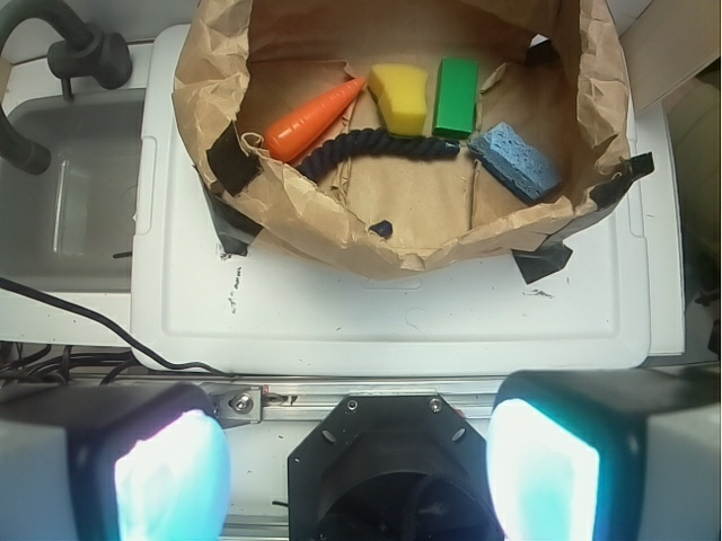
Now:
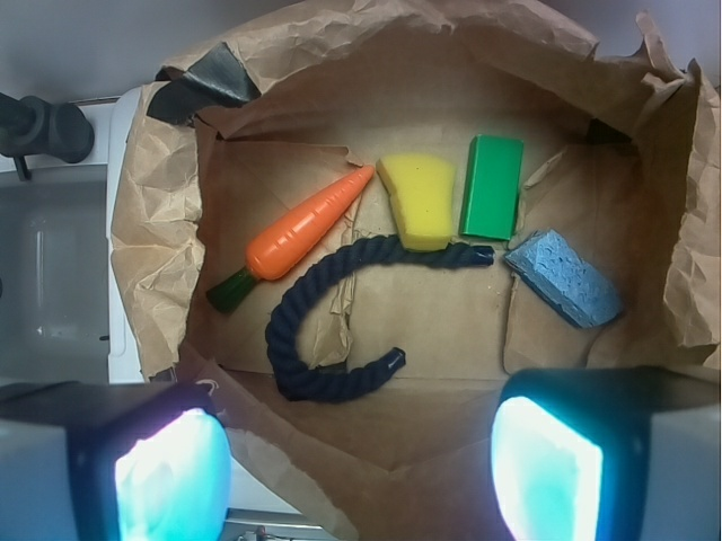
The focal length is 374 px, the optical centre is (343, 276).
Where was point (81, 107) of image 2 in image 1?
[125, 43]
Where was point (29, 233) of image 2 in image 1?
[57, 161]
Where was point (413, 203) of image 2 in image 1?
[396, 92]
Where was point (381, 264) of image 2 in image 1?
[371, 155]
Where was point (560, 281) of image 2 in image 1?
[511, 156]
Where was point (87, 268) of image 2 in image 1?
[107, 193]
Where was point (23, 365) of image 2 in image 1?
[38, 275]
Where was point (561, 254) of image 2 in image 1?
[510, 138]
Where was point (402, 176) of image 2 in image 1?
[387, 76]
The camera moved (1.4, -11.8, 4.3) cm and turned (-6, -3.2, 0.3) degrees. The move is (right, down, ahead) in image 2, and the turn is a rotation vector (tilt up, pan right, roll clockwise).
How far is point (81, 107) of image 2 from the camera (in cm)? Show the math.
Match in image 1: (125, 43)
Lens distortion: too large to triangulate
Depth by eye: about 26.6 cm
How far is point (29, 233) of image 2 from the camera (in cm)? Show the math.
Match in image 1: (57, 161)
Lens distortion: too large to triangulate
Depth by eye: about 32.9 cm
